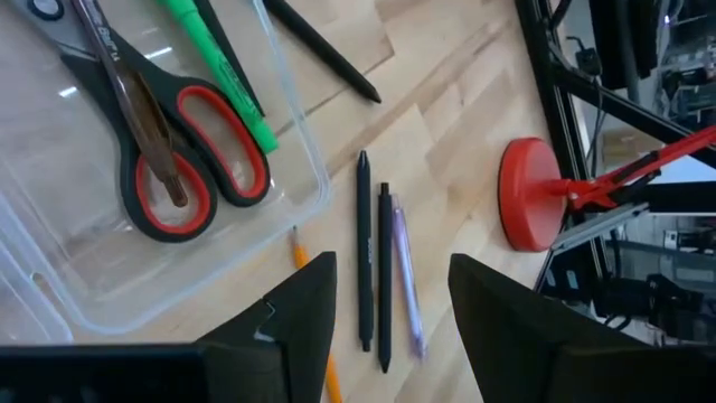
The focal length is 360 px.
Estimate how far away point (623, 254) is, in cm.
76.6
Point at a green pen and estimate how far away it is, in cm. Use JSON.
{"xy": [197, 35], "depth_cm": 17.8}
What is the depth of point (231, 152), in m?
0.20
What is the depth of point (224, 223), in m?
0.20
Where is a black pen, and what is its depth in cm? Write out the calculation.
Location: (364, 167)
Opposite edges: (362, 151), (366, 350)
Size in pixels = sqrt((366 - 362)^2 + (350 - 151)^2) = 199 px
True size: about 14.8 cm
Depth = focal length * true size / size in pixels = 360 * 14.8 / 199 = 26.8 cm
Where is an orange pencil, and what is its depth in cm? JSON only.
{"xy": [299, 252], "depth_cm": 23.1}
